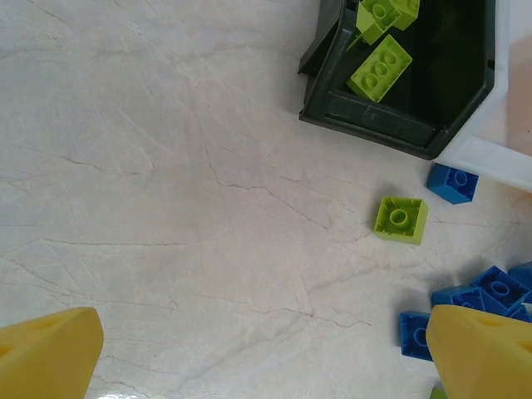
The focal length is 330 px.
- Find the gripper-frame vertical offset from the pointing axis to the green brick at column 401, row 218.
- In the tool frame, the vertical correction needed to align with the green brick at column 401, row 218 is 5.3 cm down.
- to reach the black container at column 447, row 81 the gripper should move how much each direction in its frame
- 15.0 cm to the right, 4.5 cm up and 20.8 cm forward in the hand's frame.
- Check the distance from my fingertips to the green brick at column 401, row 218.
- About 19.9 cm from the green brick at column 401, row 218.
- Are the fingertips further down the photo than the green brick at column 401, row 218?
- Yes.
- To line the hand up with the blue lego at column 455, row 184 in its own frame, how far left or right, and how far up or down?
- The in-plane displacement from the gripper axis to the blue lego at column 455, row 184 amounts to 16.5 cm to the right and 3.7 cm down.
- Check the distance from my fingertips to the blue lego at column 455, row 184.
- Around 25.2 cm, I'd say.
